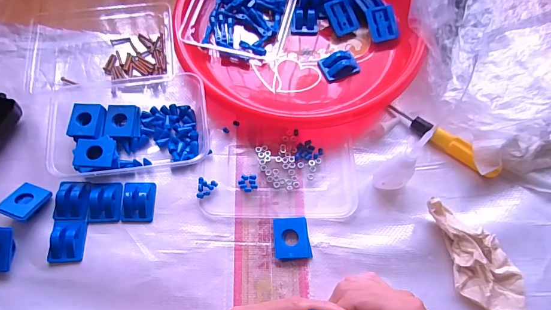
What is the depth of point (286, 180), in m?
0.369
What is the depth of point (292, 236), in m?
0.341
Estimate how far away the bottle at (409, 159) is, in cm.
33.2
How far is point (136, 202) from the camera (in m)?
0.356
